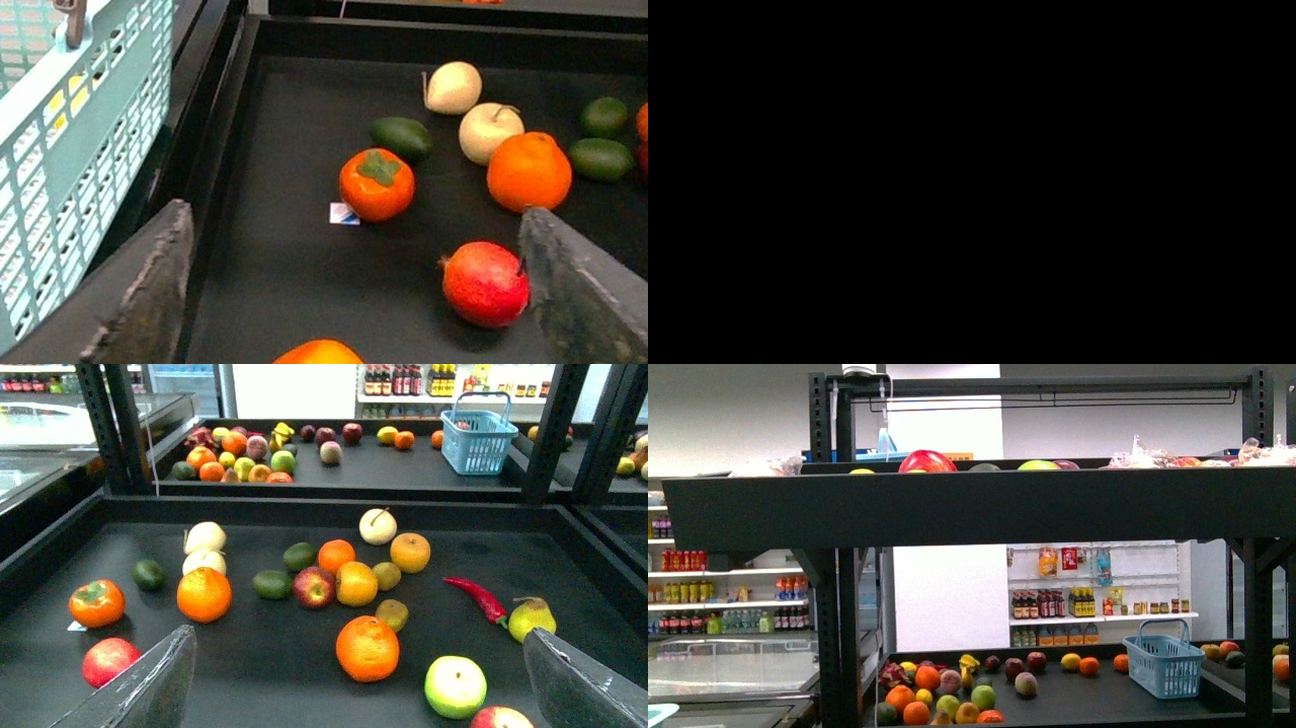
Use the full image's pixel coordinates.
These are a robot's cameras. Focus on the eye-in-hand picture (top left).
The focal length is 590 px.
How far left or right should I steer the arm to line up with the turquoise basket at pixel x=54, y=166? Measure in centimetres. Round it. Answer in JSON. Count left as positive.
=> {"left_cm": 14}
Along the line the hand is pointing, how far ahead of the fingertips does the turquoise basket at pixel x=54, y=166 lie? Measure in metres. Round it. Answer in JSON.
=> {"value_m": 0.18}
